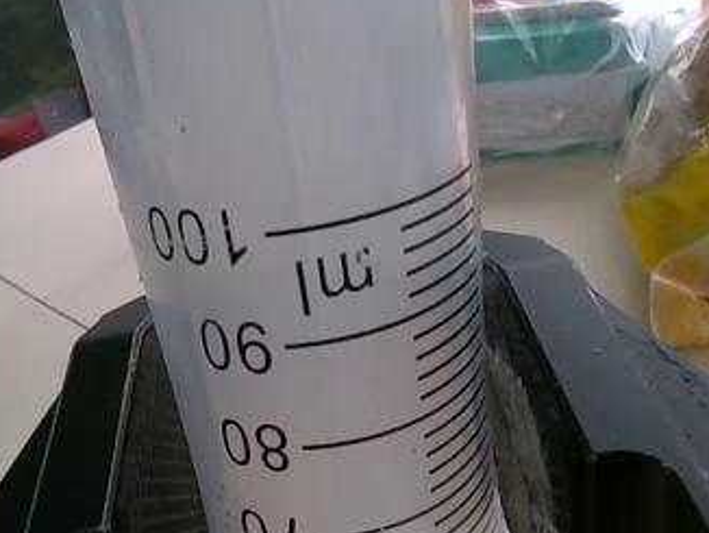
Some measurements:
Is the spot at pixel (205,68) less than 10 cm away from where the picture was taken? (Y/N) Y
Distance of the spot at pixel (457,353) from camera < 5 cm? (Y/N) N
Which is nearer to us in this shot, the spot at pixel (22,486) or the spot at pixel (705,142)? spot at pixel (22,486)
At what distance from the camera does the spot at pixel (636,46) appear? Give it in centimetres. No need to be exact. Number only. 36
